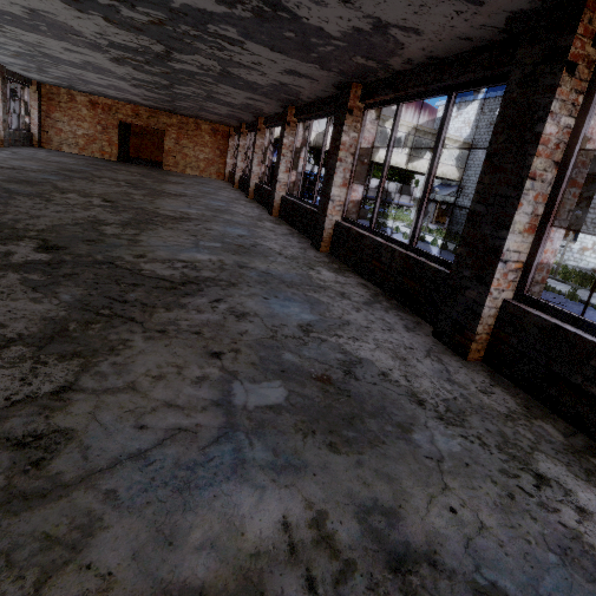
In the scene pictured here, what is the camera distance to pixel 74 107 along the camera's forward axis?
69.1ft

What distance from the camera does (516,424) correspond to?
2.78m

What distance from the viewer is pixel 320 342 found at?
3.58 metres

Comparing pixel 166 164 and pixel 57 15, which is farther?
pixel 166 164

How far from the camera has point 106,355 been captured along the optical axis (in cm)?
279

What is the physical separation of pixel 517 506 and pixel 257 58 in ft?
23.9

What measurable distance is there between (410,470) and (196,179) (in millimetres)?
20244

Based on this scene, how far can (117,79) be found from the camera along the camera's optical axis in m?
13.1

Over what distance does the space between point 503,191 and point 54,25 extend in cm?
877

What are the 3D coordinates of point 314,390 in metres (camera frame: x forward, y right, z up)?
(2.79, 0.13, -0.68)

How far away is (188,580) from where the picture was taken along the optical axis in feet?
4.75

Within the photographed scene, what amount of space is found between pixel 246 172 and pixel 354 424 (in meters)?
19.0

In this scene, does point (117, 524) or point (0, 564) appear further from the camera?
point (117, 524)

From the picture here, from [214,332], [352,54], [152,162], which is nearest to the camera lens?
[214,332]

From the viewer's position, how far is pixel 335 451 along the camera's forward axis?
2206 mm

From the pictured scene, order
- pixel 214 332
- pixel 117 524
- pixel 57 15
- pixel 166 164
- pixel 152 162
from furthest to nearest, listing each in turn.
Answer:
pixel 152 162 → pixel 166 164 → pixel 57 15 → pixel 214 332 → pixel 117 524

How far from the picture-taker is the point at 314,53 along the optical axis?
5.63m

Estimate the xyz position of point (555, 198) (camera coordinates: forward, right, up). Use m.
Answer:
(3.22, 2.32, 0.89)

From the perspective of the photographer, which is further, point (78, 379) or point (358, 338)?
point (358, 338)

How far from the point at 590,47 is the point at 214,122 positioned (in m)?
22.2

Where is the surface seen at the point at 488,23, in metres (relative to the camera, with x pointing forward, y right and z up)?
(3.50, 1.86, 2.69)

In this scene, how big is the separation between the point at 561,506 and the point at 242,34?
6516 millimetres

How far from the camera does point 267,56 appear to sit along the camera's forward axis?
6314 mm
